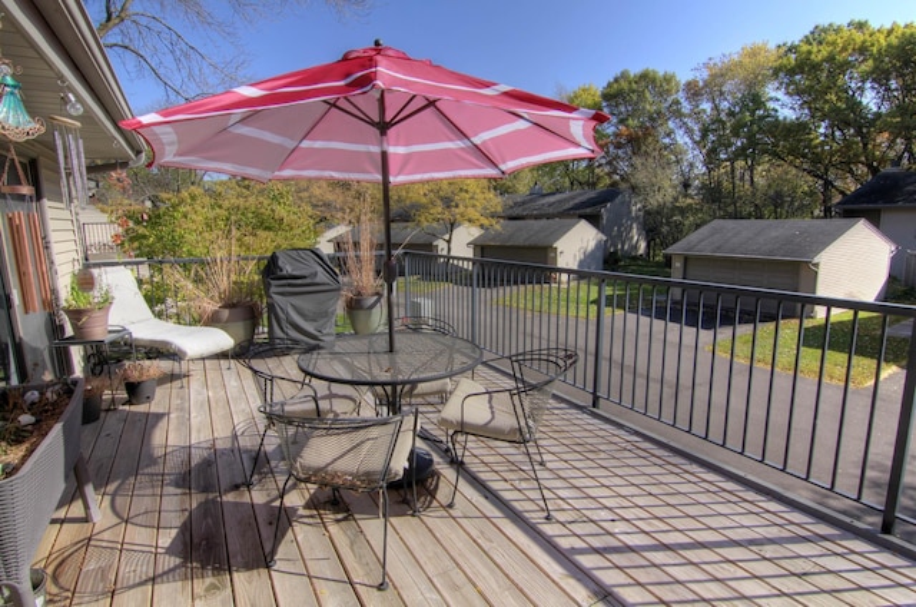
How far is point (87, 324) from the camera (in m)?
3.32
